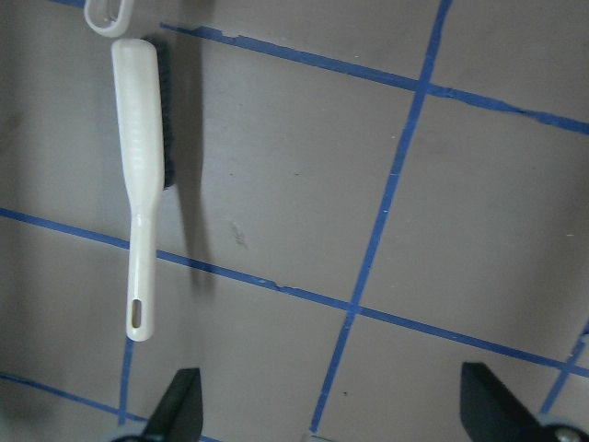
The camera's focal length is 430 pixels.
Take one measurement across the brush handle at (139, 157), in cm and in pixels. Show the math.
True size ≈ 26.9 cm
Opposite edges: (134, 40), (149, 335)
Size in pixels = sqrt((149 - 134)^2 + (335 - 40)^2) = 295 px
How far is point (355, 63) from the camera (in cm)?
37.3
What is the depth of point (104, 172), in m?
0.463
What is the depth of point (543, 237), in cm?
39.1
